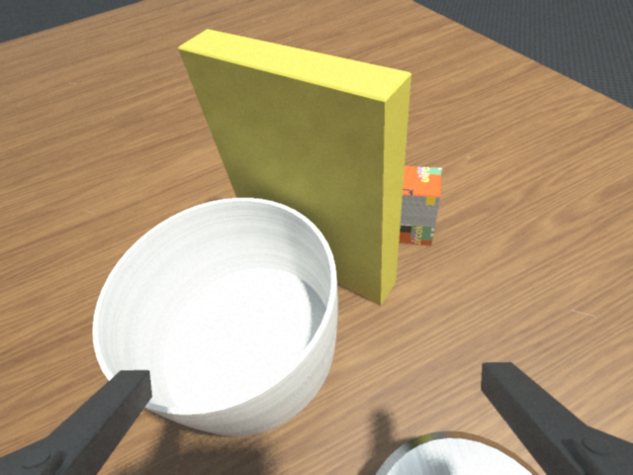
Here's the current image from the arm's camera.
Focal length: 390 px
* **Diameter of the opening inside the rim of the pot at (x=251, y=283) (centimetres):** 11.9
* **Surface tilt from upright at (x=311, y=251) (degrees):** 4
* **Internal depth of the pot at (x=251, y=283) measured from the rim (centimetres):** 6.4
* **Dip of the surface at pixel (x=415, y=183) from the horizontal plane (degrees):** 0
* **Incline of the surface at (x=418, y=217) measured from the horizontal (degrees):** 90
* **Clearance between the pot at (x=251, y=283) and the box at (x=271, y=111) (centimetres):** 0.5
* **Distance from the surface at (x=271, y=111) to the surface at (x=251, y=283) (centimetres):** 13.2
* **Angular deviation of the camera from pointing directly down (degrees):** 40
